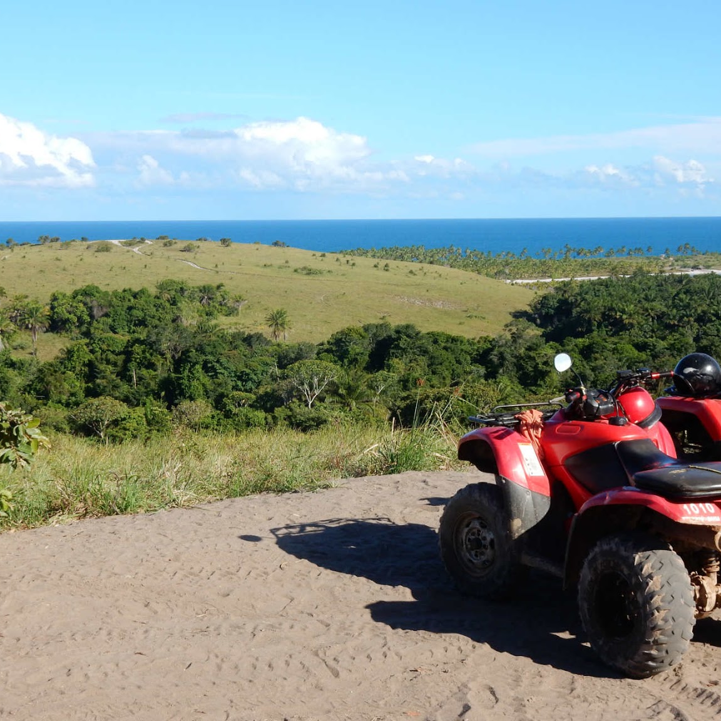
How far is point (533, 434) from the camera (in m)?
5.562
